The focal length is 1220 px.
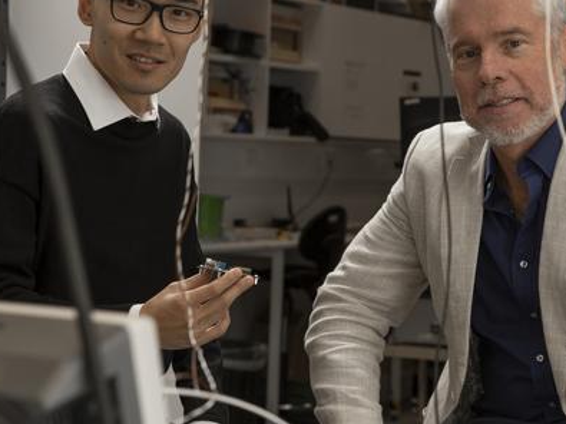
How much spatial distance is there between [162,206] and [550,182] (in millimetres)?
594

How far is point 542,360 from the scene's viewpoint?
5.72 ft

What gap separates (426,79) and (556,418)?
16.9ft

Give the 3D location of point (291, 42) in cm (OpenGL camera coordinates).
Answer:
(4, 85, -609)

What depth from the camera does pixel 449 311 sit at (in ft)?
5.87

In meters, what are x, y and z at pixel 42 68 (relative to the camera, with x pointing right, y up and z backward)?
(-0.56, 0.34, -2.89)

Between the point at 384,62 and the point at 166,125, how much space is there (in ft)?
15.4

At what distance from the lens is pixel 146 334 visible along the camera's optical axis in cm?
72

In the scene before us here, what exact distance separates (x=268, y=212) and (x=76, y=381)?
5.63 meters

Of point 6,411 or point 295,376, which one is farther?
point 295,376

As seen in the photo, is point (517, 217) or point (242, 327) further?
point (242, 327)

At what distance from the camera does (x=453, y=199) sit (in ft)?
6.05

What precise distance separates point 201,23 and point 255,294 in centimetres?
421

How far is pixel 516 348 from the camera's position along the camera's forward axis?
1782 mm

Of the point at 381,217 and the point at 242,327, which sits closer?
the point at 381,217

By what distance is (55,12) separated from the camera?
9.57 feet

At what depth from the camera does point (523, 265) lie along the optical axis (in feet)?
5.81

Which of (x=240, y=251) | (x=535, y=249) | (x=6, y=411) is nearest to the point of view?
(x=6, y=411)

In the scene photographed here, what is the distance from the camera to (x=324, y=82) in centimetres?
620

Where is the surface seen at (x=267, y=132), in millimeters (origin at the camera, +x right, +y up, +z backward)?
(-76, 385, -5899)

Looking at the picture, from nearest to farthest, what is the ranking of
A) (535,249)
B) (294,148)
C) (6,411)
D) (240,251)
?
(6,411)
(535,249)
(240,251)
(294,148)

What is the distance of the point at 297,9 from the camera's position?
6107 mm

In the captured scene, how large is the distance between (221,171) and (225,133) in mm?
471
